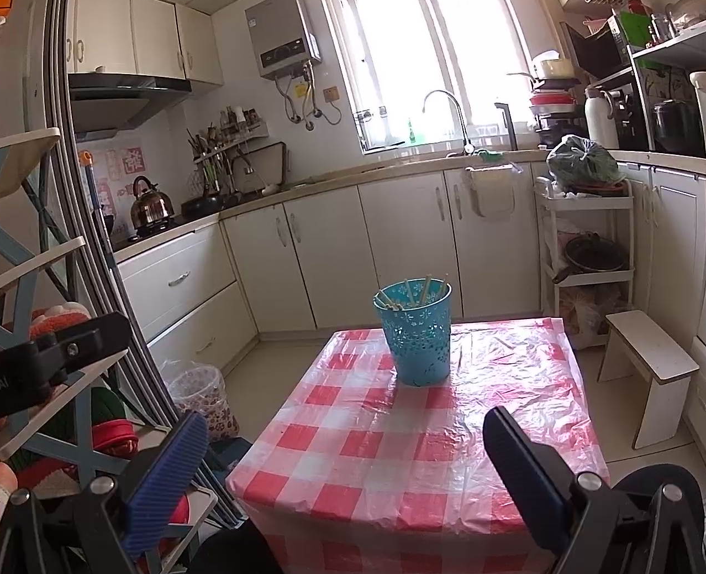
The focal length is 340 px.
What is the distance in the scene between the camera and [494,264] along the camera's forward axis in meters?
1.353

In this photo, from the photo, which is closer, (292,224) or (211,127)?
(292,224)

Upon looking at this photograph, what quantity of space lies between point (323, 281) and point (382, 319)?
3.568 feet

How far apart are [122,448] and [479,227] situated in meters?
1.360

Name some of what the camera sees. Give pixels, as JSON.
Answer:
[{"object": "chopsticks", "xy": [425, 295]}]

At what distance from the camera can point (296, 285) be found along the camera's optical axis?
5.444ft

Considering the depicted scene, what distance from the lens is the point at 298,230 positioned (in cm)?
154.8

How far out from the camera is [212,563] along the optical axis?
32.2 cm

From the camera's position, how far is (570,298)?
42.58 inches

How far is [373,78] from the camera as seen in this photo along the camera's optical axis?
173.1cm

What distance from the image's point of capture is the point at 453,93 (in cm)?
164.9

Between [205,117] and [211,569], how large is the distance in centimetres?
238.0

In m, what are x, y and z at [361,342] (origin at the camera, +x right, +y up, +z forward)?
(0.019, -0.122, 0.750)

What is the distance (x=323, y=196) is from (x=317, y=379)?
0.999 meters

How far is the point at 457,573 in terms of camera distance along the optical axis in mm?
302

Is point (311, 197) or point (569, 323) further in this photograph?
point (311, 197)

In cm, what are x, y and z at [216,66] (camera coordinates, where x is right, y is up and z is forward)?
(-87.8, 148.2, 176.4)

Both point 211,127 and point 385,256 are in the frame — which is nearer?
point 385,256
